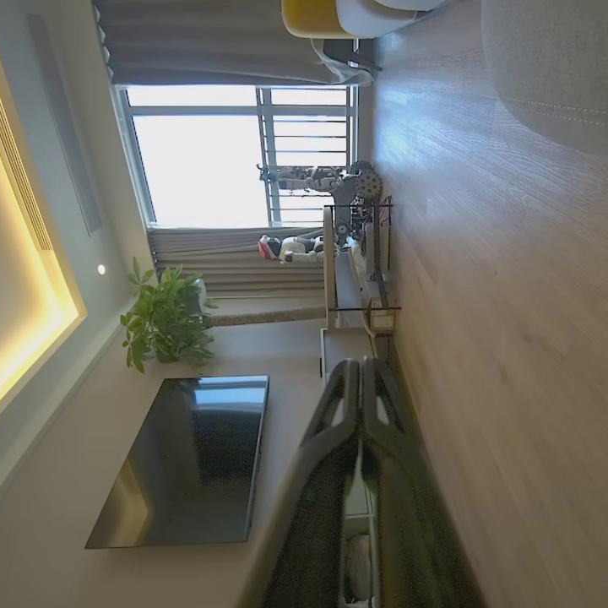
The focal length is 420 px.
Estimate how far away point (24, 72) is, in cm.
295.3
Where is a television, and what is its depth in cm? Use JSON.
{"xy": [179, 501], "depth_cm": 218.3}
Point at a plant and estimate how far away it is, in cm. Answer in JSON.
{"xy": [165, 323], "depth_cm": 336.4}
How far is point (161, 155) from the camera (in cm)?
384.8
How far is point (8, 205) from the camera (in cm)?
294.2
